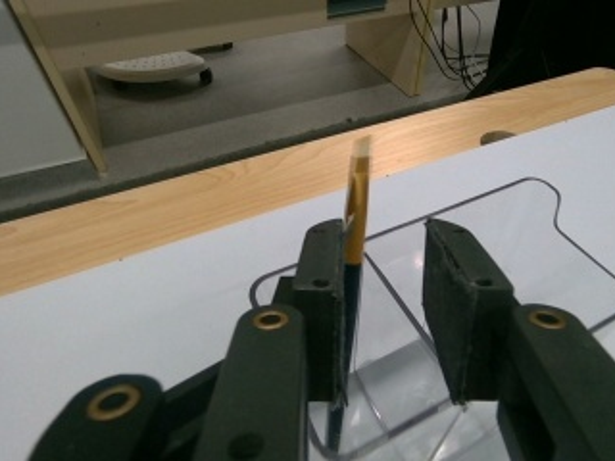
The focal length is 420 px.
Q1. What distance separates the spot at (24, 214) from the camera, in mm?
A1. Around 1220 mm.

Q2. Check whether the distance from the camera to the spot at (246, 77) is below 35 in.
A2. Nope

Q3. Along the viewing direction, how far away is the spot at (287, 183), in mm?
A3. I'd say 359 mm.

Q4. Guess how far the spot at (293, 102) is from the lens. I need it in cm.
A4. I'd estimate 161.4 cm.

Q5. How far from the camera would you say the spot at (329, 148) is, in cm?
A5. Its depth is about 39.3 cm.

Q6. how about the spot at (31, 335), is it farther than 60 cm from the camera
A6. Nope

